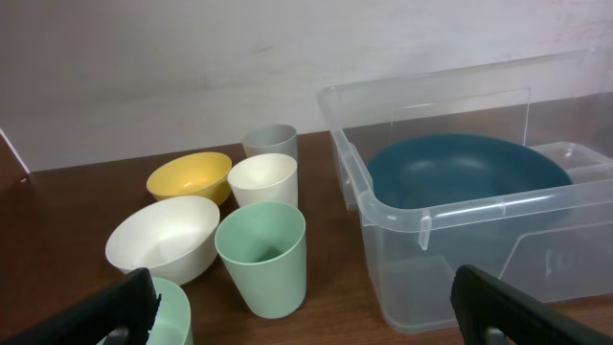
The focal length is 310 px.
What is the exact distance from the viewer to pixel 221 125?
1.966ft

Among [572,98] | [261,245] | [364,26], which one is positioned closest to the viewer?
[261,245]

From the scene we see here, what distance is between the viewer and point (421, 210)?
168mm

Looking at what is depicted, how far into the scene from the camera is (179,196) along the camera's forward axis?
0.373 metres

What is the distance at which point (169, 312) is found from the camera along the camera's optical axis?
0.265 m

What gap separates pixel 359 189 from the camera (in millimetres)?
185

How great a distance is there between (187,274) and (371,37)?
0.467 m

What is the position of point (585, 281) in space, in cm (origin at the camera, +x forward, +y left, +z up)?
(22.8, -20.5, -8.0)

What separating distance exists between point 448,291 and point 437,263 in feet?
0.117

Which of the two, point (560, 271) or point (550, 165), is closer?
point (560, 271)

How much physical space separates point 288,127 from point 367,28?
0.245m

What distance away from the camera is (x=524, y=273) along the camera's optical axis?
21.3cm

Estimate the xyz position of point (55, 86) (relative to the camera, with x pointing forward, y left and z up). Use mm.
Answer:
(548, 451, 154)

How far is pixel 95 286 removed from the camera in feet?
1.090

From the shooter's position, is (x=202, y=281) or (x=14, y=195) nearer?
(x=202, y=281)

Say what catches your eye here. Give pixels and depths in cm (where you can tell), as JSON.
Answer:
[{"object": "container", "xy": [420, 216], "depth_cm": 16.5}, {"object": "green cup", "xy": [263, 258]}]

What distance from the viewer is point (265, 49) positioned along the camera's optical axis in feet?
1.762

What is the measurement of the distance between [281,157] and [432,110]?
0.216 meters
